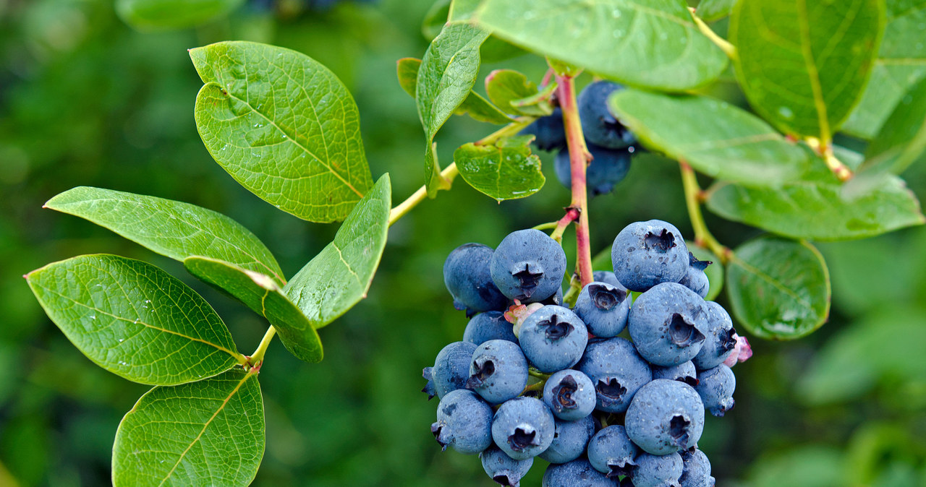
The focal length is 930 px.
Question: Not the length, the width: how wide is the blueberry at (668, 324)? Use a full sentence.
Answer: A grasp on the blueberry at (668, 324) requires a jaw opening of about 1.4 centimeters.

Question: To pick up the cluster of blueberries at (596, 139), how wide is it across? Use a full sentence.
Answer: The span of the cluster of blueberries at (596, 139) from edge to edge is 2.1 centimeters.

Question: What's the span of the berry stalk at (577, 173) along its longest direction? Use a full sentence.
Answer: In real life, the berry stalk at (577, 173) is about 4.1 centimeters long.

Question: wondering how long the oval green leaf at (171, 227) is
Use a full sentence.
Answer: The span of the oval green leaf at (171, 227) along its longest direction is 4.0 centimeters.

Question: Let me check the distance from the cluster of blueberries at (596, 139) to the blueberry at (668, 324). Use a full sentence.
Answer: From the cluster of blueberries at (596, 139) to the blueberry at (668, 324) it is 6.8 centimeters.

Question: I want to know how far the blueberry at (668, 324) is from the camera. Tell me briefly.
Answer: The scene depth at the blueberry at (668, 324) is 15.3 centimeters.

